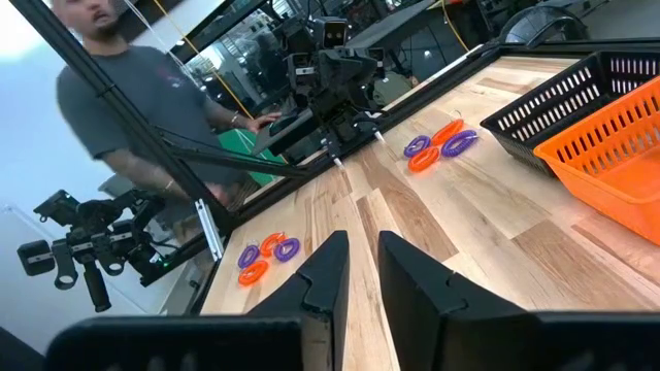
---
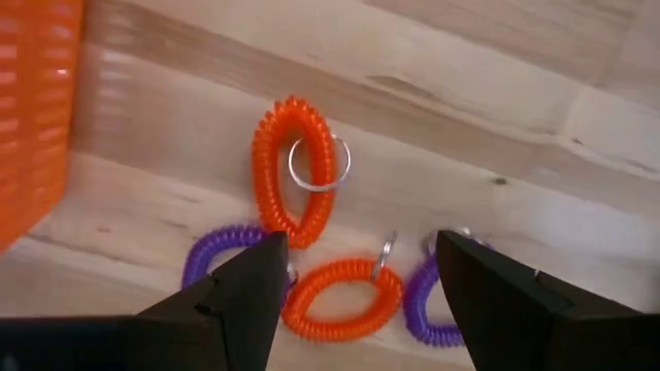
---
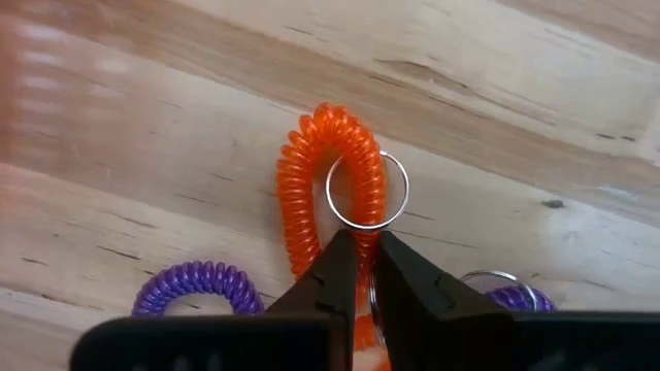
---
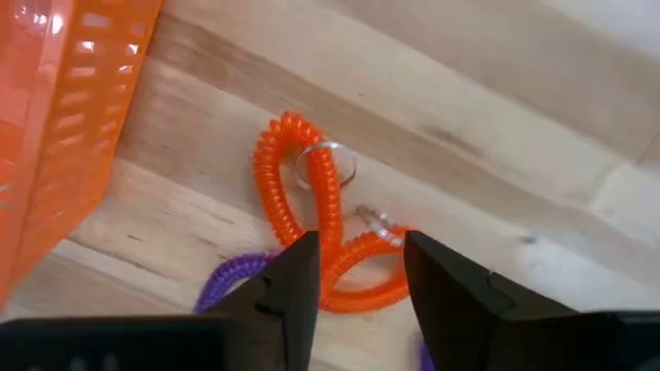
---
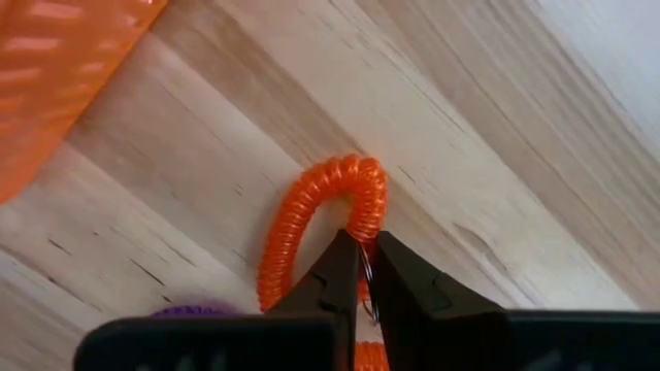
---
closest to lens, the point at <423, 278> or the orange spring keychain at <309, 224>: point at <423, 278>
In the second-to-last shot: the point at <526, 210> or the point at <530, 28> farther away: point at <526, 210>
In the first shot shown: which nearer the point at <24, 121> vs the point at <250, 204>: point at <250, 204>
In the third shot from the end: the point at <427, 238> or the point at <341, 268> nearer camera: point at <341, 268>
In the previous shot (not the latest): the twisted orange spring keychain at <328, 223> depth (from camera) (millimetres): 137
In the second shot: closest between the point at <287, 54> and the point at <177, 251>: point at <287, 54>
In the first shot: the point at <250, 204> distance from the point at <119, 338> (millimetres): 824
